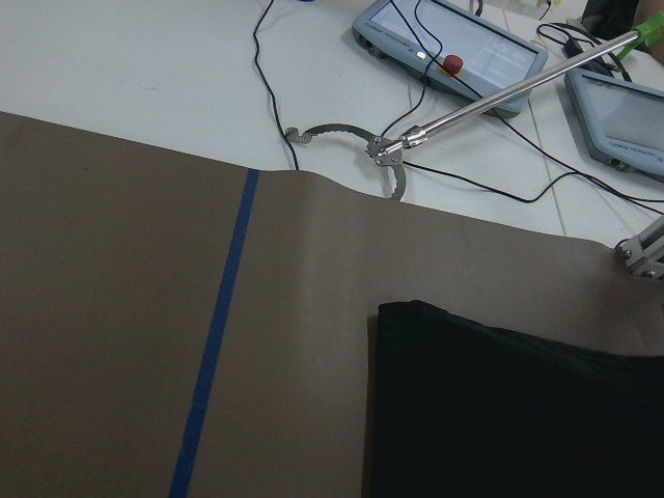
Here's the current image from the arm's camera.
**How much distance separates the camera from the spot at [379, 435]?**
Roughly 0.322 m

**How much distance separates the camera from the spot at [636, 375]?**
Roughly 0.395 m

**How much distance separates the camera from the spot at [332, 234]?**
Roughly 0.408 m

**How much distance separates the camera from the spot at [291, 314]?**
Roughly 0.356 m

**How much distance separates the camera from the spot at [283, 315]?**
Roughly 0.355 m

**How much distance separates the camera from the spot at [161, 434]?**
Roughly 0.290 m

